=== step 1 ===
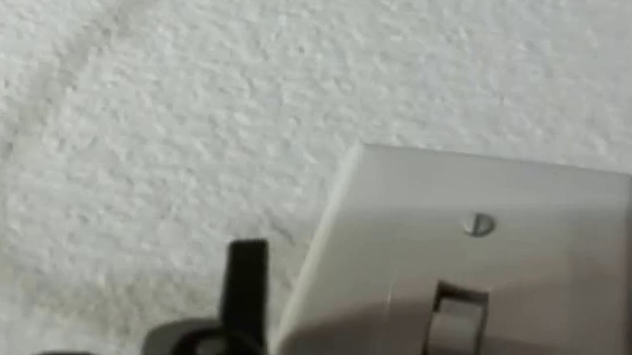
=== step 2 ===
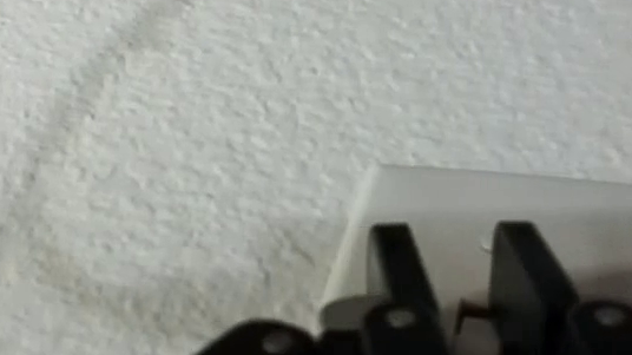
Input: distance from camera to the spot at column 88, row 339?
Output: 189 millimetres
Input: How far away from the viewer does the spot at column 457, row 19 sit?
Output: 284 millimetres
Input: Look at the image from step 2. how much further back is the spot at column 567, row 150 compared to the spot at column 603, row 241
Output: 32 millimetres
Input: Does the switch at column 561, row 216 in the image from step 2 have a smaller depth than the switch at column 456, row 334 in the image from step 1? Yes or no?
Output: no
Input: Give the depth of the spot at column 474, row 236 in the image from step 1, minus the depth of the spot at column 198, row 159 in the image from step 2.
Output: -49 millimetres
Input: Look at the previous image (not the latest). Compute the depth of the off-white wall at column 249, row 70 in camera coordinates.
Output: 257 millimetres
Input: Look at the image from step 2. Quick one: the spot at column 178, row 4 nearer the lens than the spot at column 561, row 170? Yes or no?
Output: no
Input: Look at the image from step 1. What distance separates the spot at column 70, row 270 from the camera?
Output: 195 millimetres
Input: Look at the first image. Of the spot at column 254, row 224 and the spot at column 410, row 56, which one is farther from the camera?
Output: the spot at column 410, row 56
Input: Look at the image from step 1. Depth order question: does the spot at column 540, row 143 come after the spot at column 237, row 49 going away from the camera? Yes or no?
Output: no
